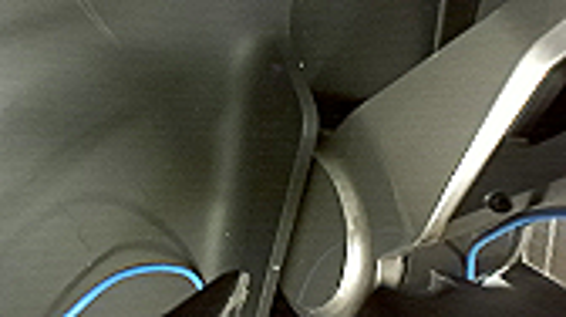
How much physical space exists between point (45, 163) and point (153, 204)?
5.8 centimetres

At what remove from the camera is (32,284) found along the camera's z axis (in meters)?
0.16

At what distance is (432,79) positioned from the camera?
139 mm

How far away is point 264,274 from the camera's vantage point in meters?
0.21

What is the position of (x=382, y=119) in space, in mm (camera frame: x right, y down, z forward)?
(53, -24, 156)

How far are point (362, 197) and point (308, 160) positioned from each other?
0.04 m

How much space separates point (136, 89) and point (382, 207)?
0.476 feet

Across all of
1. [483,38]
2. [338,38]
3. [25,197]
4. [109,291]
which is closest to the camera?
[483,38]

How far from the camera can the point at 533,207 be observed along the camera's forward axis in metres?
0.13

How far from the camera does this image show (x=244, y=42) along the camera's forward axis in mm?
182

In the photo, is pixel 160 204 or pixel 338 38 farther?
pixel 338 38

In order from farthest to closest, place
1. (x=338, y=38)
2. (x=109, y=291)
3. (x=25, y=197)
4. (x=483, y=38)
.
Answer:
(x=338, y=38) → (x=109, y=291) → (x=25, y=197) → (x=483, y=38)

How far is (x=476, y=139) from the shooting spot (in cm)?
12.8

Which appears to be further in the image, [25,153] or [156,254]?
[156,254]

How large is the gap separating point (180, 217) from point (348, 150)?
0.11 meters

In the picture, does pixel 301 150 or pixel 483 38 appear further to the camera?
pixel 301 150

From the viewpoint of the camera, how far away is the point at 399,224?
5.82 inches

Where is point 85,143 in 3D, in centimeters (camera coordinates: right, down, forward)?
(-10.2, -1.2, 15.9)

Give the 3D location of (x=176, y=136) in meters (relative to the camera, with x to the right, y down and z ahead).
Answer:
(-0.061, -0.018, 0.181)

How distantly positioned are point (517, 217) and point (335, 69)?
0.557ft

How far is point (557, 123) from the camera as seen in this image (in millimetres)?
128

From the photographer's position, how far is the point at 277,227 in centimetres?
19.2

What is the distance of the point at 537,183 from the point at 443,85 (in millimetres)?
55
